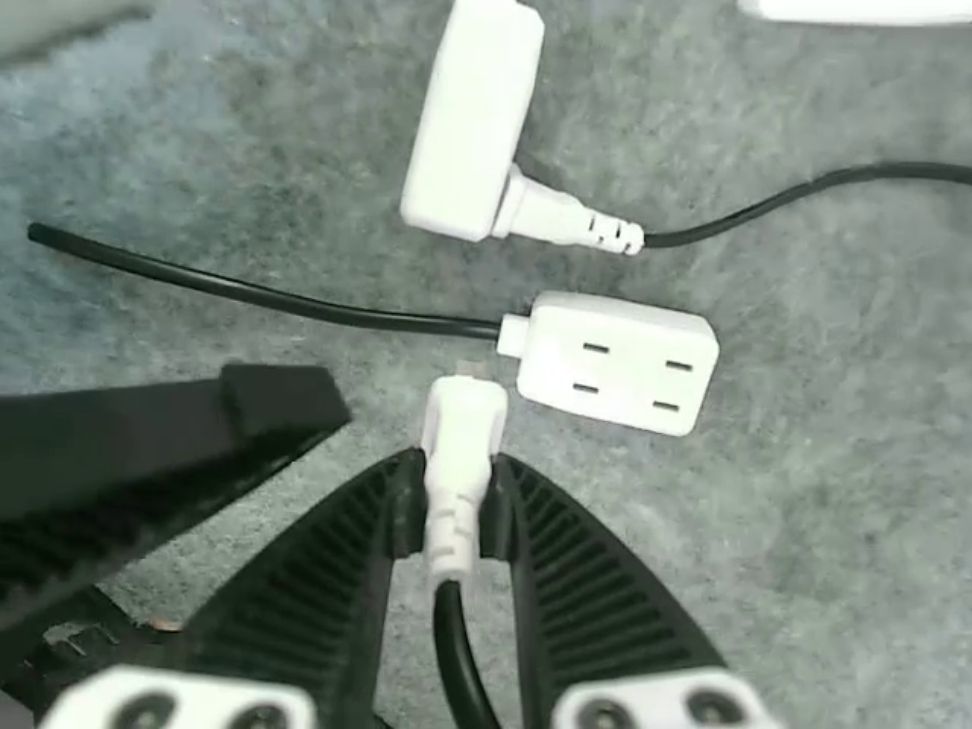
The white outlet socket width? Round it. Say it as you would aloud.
three centimetres

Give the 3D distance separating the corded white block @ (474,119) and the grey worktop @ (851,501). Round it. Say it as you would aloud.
seventeen centimetres

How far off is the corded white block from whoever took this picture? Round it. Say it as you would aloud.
fourteen centimetres

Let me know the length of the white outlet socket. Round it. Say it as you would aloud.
six centimetres

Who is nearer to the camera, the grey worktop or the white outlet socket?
the white outlet socket

